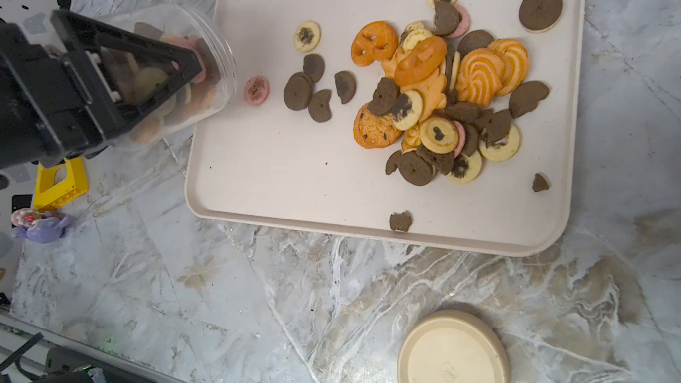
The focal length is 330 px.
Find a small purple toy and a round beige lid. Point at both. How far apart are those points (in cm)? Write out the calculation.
Small purple toy: at (41, 228), depth ≈ 44.4 cm
Round beige lid: at (454, 362), depth ≈ 24.5 cm
Difference in the image plane ≈ 51.9 cm
Depth difference = 44.4 - 24.5 = 19.9 cm
Straight-line distance = √(difference in the image plane² + depth difference²) = √(51.9² + 19.9²) = 55.6 cm
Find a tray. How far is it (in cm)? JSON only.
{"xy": [279, 170], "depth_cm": 33.9}
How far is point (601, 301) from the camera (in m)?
0.231
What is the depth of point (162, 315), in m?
0.378
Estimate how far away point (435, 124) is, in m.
0.259
